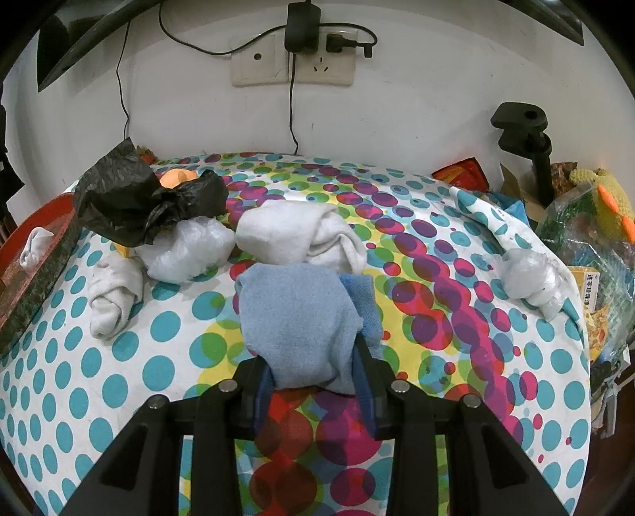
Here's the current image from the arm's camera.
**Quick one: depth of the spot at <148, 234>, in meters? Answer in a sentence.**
Its depth is about 0.117 meters.

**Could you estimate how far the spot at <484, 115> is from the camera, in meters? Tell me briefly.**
About 0.219 meters from the camera.

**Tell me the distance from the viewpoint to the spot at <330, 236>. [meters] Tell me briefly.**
0.144 meters.

